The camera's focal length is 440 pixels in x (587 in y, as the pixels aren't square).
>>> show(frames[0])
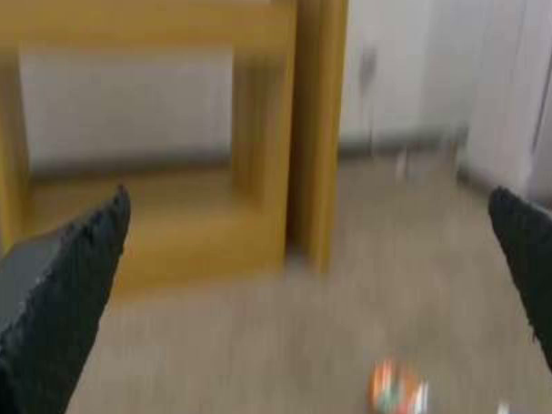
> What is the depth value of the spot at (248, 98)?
114.8 cm.
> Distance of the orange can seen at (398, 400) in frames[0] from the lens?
69.0 cm.
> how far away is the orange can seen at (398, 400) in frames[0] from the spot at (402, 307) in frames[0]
30.6 cm.
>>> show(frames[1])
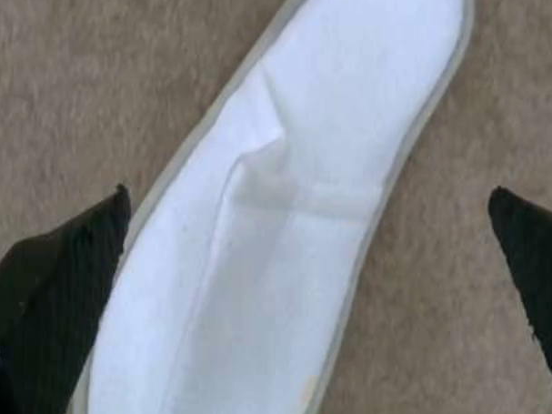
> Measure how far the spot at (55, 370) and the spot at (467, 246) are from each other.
23.0 cm.
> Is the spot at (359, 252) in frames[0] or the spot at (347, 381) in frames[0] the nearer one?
The spot at (347, 381) in frames[0].
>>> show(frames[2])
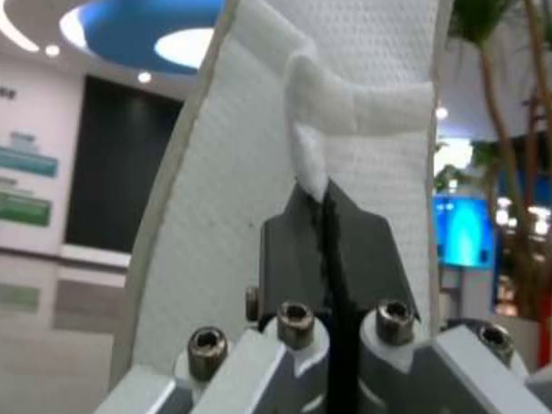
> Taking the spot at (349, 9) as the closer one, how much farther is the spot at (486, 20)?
196.5 cm.
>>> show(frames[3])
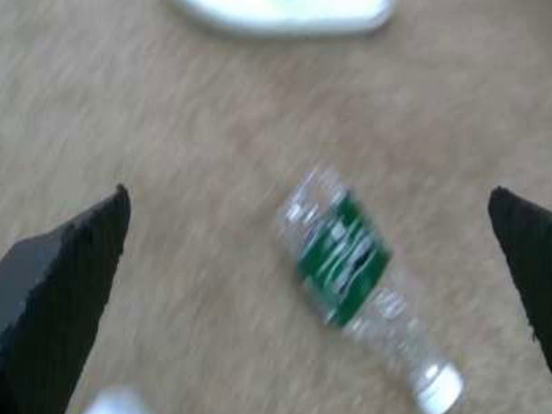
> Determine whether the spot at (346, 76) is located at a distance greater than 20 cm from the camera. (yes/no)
Yes.
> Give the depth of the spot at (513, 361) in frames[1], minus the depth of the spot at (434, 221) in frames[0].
-110.8 cm.
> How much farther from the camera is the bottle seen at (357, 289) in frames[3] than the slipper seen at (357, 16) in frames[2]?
16.1 cm.
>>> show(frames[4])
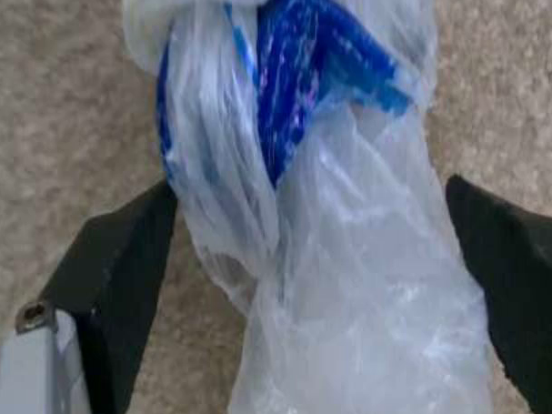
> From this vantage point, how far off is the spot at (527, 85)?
16.0 cm.
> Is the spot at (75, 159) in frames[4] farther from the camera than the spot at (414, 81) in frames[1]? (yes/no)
No.
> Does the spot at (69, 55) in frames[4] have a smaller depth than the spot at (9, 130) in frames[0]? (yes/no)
Yes.
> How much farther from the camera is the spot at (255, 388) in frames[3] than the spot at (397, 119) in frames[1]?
8.1 cm.
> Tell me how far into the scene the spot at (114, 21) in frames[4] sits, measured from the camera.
12.7 cm.
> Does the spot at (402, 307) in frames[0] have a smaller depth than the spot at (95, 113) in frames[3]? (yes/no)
No.
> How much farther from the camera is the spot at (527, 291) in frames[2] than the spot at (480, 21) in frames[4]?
176.1 cm.
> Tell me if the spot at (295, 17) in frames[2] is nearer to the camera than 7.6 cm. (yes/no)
No.
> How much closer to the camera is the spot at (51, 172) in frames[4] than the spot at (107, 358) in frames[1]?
7.3 cm.
